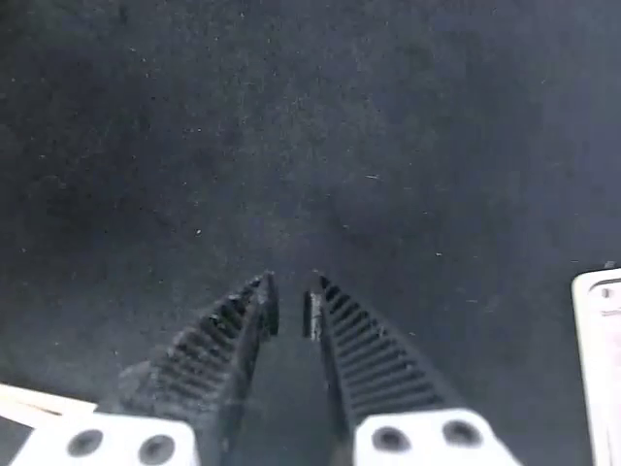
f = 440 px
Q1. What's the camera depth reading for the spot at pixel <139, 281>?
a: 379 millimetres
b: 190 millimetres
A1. b

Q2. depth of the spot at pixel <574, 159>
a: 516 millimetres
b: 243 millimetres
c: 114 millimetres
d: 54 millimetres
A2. b

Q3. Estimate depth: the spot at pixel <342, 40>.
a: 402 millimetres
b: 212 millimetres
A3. b

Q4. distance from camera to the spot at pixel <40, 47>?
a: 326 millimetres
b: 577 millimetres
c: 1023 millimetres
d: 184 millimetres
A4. d

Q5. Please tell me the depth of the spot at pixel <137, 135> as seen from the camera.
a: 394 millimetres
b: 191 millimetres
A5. b

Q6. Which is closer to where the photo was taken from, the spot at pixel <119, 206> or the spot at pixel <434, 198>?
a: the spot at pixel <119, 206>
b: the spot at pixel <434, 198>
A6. a

